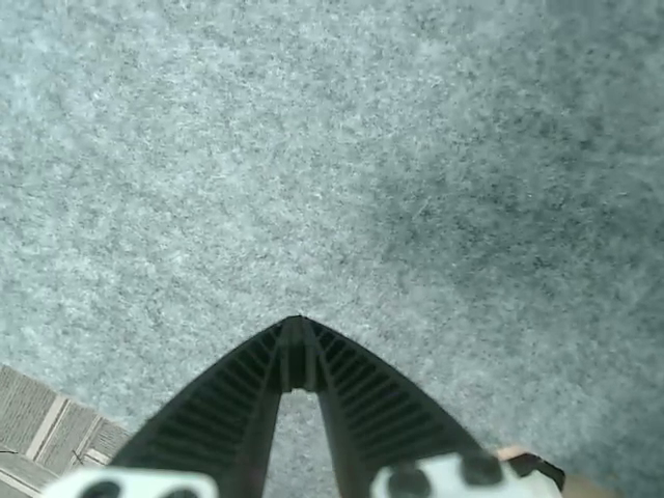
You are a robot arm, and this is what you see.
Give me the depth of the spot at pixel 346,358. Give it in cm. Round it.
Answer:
about 11 cm
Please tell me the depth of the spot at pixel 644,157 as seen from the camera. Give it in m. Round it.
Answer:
about 0.16 m
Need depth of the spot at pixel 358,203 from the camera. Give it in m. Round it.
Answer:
about 0.17 m
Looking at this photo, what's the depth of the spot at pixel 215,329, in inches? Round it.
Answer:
about 7 in
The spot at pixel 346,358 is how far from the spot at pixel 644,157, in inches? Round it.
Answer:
about 5 in
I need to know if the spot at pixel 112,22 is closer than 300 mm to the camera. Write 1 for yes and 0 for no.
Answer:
1
